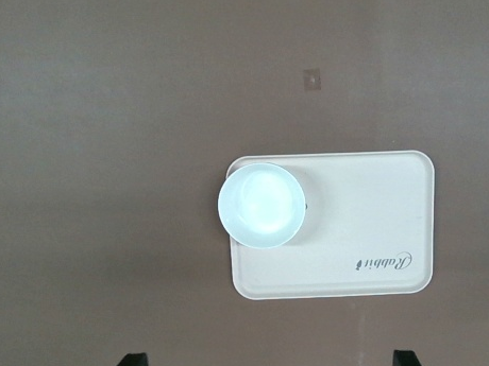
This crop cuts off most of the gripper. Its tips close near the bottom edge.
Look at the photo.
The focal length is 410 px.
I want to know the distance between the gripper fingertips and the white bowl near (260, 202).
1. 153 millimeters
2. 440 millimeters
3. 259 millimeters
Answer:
2
